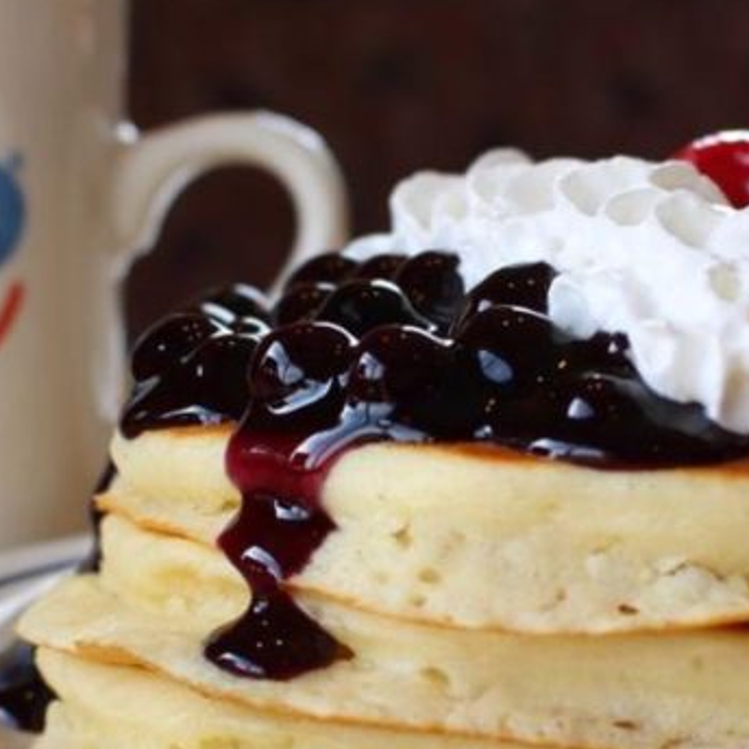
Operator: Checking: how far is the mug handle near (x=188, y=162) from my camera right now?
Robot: 540 mm
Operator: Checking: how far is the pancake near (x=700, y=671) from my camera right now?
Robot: 356 mm
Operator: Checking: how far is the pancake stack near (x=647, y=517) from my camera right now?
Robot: 353 mm
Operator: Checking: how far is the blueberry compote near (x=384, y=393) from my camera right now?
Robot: 363 mm
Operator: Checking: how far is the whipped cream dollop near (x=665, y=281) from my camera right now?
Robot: 371 mm
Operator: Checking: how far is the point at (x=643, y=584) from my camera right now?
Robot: 355 mm
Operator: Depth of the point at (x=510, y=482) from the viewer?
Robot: 354 mm
